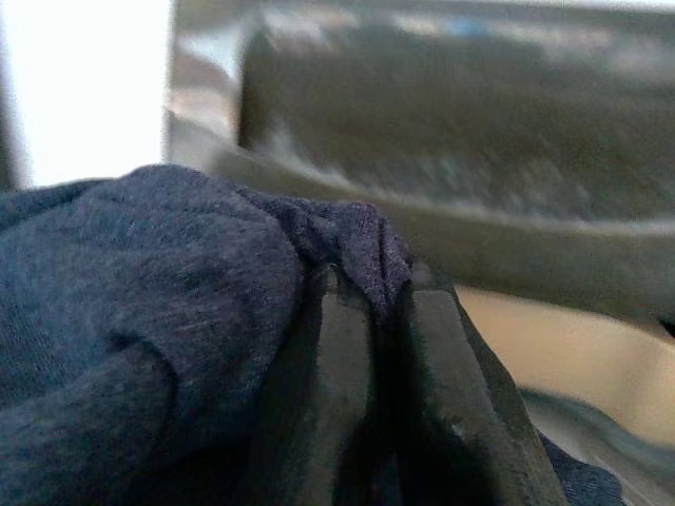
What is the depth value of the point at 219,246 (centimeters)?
6.8 centimetres.
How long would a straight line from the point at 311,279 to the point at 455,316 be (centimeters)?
2.6 centimetres.
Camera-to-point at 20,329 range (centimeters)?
7.1 centimetres.
